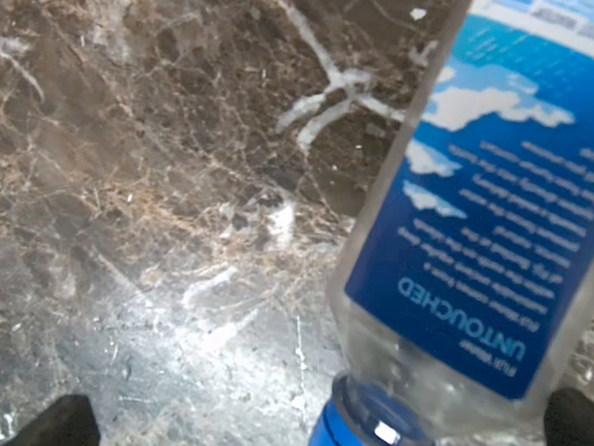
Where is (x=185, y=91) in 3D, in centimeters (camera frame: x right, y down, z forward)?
(-3.8, -4.4, 15.9)

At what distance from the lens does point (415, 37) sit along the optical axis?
138 mm

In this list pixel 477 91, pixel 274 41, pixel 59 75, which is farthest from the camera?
pixel 59 75

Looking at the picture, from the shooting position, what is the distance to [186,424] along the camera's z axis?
0.183 m

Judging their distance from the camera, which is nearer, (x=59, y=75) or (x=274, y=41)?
(x=274, y=41)

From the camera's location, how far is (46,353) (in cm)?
19.3

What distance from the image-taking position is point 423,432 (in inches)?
4.35

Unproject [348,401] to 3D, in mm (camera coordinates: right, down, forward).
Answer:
(13, 39, 119)

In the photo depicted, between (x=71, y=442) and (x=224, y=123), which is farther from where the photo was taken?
(x=224, y=123)

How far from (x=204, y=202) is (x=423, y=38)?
0.090 m

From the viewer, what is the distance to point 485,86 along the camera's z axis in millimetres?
89

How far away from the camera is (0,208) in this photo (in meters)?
0.187

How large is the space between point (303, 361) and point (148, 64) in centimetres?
11.0

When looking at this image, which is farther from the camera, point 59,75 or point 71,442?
point 59,75

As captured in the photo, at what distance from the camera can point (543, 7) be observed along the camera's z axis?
8.4 cm

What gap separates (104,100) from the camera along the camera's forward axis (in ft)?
0.549

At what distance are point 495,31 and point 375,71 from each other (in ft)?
0.189

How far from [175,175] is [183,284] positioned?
0.037 m

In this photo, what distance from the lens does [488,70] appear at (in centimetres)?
8.9

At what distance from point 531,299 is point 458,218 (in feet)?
0.065

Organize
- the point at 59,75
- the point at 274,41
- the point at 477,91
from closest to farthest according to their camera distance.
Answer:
the point at 477,91, the point at 274,41, the point at 59,75

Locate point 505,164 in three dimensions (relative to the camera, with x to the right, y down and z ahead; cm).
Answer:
(4.2, -1.1, 9.0)

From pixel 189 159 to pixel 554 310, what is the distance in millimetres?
119
